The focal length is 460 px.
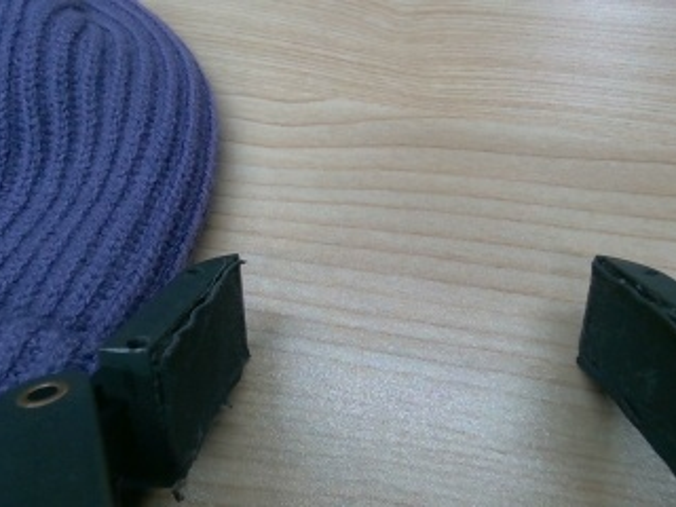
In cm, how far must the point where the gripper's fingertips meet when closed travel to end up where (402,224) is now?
2.9

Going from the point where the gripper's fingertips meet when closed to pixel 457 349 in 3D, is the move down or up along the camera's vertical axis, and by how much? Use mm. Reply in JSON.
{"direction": "down", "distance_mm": 19}

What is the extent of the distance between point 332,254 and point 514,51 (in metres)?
0.109

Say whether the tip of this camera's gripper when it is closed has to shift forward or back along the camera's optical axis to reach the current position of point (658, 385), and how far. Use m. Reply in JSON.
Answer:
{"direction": "back", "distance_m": 0.041}

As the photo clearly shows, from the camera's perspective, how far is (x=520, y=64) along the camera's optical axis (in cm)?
16.6

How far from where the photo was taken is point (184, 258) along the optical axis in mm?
131

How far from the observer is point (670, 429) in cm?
6.8

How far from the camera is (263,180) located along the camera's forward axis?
149 mm

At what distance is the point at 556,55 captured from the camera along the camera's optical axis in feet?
0.549

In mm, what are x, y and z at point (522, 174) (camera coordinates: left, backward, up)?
(-59, -142, 25)

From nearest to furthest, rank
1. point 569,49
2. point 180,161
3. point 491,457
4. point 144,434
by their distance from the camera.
point 144,434 → point 491,457 → point 180,161 → point 569,49

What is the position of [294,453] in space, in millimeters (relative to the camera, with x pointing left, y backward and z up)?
(10, -109, -47)

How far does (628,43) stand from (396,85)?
0.306ft

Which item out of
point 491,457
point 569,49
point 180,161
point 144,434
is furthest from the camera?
point 569,49

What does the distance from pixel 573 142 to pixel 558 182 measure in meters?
0.019

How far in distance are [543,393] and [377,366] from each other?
42 mm

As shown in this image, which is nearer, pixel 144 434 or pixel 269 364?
pixel 144 434

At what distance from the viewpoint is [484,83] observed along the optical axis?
0.534 feet

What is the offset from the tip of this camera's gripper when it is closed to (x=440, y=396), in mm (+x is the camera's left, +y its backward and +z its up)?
(-8, -1, -29)

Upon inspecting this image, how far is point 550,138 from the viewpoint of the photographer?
148 mm

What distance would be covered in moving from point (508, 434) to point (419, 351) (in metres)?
0.029

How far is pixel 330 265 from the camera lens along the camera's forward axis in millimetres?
132

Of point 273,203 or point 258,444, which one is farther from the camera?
point 273,203

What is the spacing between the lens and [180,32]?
189mm

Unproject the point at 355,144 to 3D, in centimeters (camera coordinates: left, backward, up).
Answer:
(-0.6, -15.3, 3.6)

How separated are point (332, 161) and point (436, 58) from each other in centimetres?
6.2
